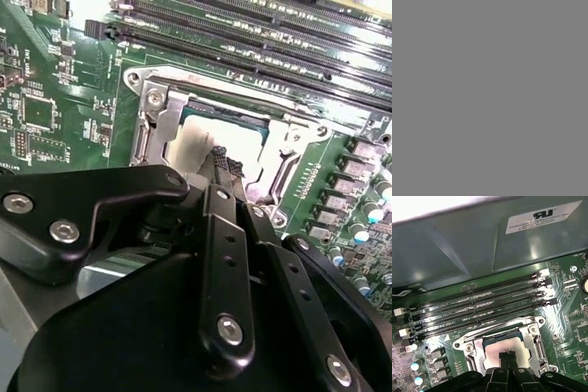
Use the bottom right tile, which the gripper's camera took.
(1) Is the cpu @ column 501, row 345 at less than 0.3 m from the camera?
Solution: yes
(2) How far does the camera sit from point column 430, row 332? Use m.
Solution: 0.173 m
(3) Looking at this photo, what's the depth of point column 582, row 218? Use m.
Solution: 0.080 m
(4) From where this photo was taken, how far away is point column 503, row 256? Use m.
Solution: 0.116 m
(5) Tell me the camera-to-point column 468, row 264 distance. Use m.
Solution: 0.114 m
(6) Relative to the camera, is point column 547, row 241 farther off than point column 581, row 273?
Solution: no
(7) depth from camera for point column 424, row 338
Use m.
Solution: 0.173 m
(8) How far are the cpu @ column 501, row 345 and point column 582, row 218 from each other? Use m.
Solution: 0.131 m
